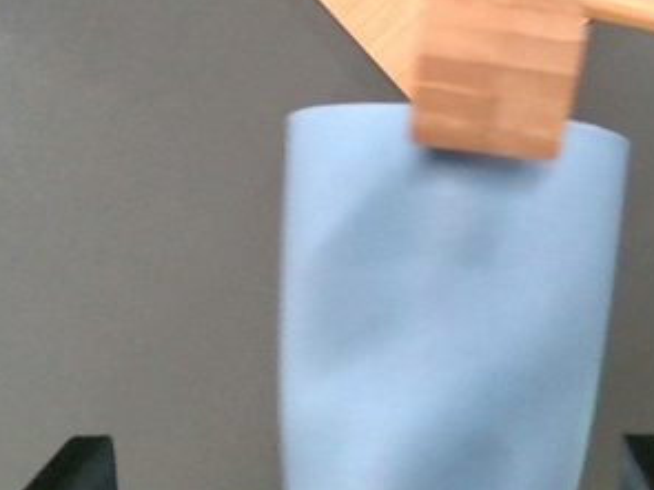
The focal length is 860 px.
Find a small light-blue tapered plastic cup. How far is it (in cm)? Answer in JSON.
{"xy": [448, 276], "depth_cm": 15.7}
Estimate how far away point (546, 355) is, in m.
0.164
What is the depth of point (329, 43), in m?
0.478
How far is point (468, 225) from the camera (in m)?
0.155
